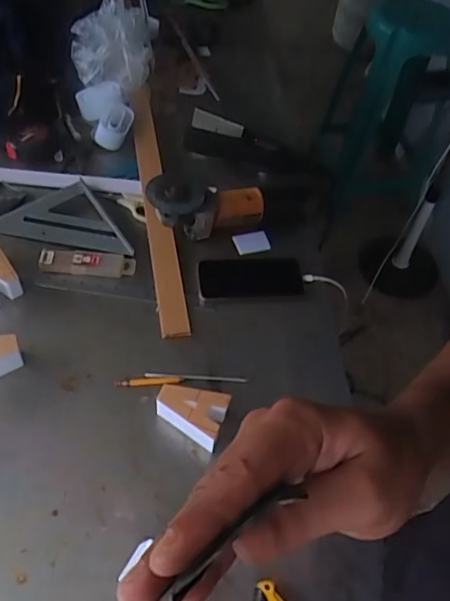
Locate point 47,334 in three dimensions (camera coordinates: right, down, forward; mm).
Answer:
(-247, 47, 730)

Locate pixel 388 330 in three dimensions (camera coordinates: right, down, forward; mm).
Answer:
(545, 100, 1757)

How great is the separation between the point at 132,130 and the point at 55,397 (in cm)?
56.5

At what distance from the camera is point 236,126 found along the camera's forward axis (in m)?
0.978

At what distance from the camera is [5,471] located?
0.623 meters

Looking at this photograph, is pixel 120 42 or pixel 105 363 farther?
pixel 120 42

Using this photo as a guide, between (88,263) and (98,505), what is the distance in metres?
0.353

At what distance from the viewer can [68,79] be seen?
1.050 meters

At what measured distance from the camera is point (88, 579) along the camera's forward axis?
1.840 ft

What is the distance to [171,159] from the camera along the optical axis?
1.016 meters

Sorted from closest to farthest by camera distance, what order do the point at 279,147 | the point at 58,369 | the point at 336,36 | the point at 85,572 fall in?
the point at 85,572 → the point at 58,369 → the point at 279,147 → the point at 336,36

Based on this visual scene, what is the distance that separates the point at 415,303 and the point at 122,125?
1215 mm

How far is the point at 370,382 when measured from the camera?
5.478ft

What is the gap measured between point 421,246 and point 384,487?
164.8 centimetres

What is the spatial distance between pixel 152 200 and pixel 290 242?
0.258m

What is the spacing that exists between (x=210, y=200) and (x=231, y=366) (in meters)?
0.263

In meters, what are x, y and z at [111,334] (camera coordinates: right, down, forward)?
(-0.160, 0.048, 0.738)

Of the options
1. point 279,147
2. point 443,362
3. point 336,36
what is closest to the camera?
point 443,362

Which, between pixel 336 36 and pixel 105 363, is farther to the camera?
pixel 336 36

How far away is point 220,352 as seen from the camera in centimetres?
72.3

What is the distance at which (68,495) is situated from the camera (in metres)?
0.614

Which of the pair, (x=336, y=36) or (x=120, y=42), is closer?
(x=120, y=42)

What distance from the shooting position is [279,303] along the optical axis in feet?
2.598
